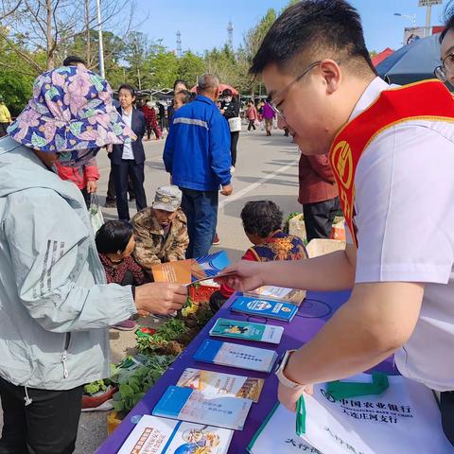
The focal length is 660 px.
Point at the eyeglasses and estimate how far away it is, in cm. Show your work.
Pixel: (288, 89)
Edges: (272, 109), (319, 61)
Size in pixels = sqrt((319 - 272)^2 + (109 - 61)^2) = 67 px
Physical size ≈ 14.7 cm
Depth = focal length * physical size / size in pixels = 660 * 14.7 / 67 = 144.8 cm
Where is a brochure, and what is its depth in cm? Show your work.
Pixel: (202, 408)
Edges: (158, 402), (247, 414)
Size in pixels = sqrt((247 - 158)^2 + (414 - 402)^2) = 90 px
Physical size ≈ 21.7 cm
Depth = focal length * physical size / size in pixels = 660 * 21.7 / 90 = 159.1 cm
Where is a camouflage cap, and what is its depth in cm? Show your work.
Pixel: (167, 199)
Edges: (151, 205), (182, 194)
Size in pixels = sqrt((182 - 151)^2 + (205 - 194)^2) = 33 px
Physical size ≈ 18.1 cm
Depth = focal length * physical size / size in pixels = 660 * 18.1 / 33 = 362.0 cm
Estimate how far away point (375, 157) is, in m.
1.183
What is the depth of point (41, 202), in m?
1.552
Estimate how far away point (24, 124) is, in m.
1.632
